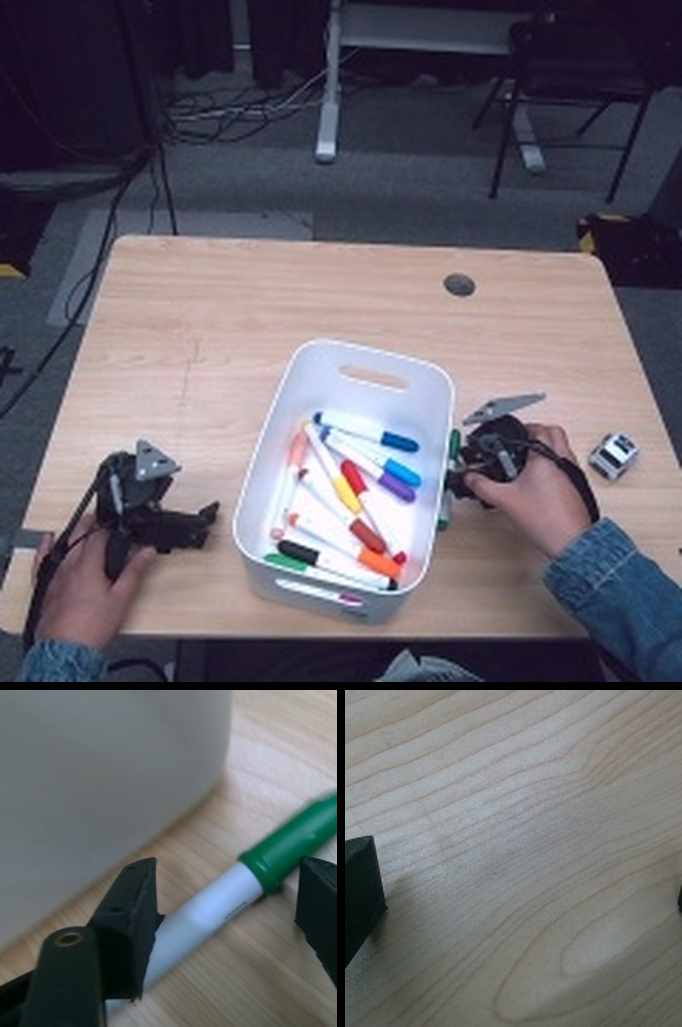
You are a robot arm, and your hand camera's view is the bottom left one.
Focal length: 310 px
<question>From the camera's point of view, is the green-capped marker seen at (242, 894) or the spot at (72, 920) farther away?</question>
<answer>The more distant is the spot at (72, 920).</answer>
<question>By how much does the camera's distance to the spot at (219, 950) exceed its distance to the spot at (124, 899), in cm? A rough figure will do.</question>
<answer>4 centimeters, approximately.</answer>
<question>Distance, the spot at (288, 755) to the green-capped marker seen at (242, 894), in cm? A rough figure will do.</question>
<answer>Somewhere around 7 centimeters.</answer>
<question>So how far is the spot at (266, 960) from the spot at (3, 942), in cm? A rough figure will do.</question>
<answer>That's roughly 9 centimeters.</answer>
